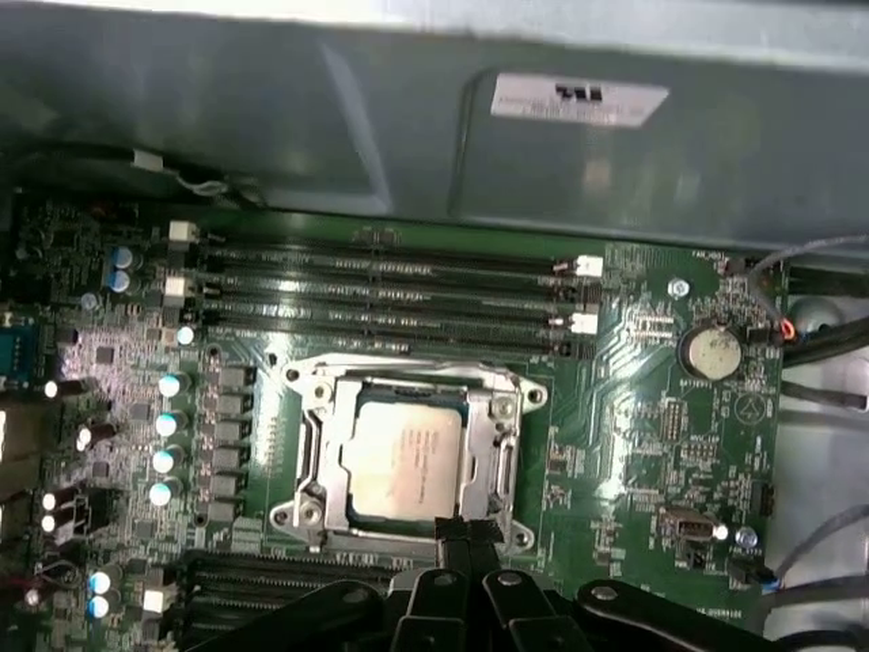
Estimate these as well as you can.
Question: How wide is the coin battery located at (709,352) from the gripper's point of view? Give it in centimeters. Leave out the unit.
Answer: 2.4

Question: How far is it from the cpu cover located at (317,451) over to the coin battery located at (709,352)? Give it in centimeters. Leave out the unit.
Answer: 15.4

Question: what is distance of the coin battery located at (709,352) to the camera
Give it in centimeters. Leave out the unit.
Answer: 20.3

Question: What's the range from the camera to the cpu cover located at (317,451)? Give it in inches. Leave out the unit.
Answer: 8.0

